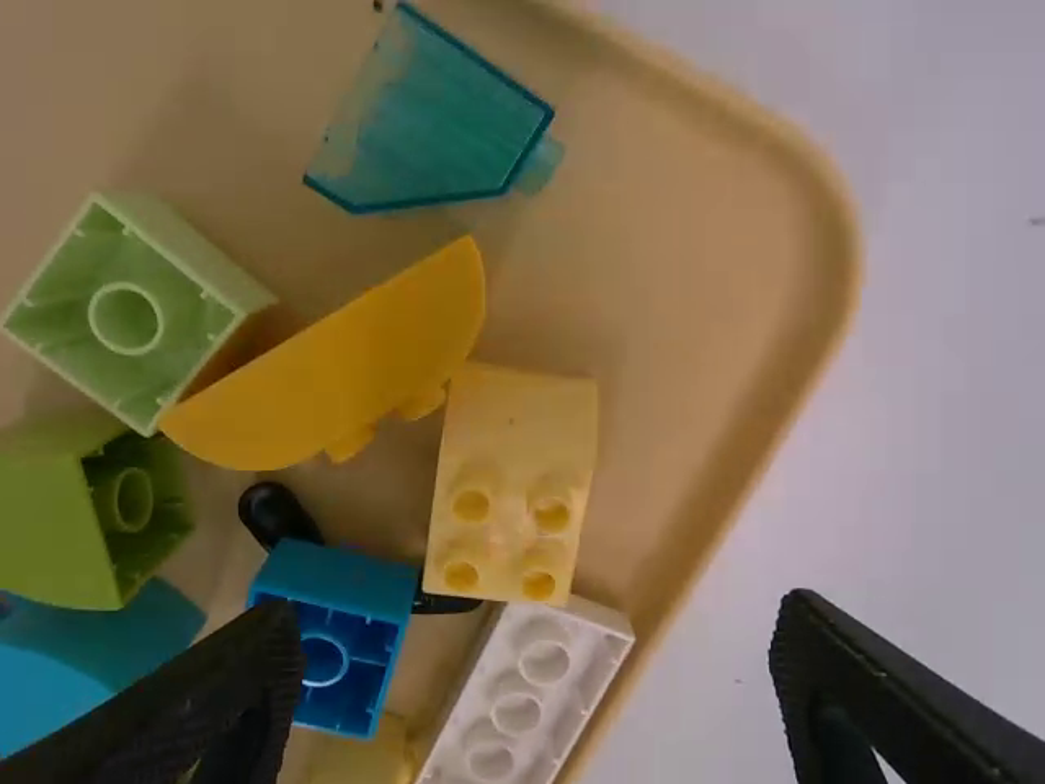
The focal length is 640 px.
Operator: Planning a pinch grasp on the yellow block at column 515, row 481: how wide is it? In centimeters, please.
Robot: 3.2 cm wide.
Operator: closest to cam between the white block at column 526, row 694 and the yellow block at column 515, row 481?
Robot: That would be the yellow block.
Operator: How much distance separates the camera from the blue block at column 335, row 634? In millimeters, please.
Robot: Maybe 131 mm.
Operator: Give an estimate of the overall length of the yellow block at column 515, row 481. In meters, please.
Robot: It's about 0.050 m long.
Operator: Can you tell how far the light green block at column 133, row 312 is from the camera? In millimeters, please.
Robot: It's roughly 118 mm from the lens.
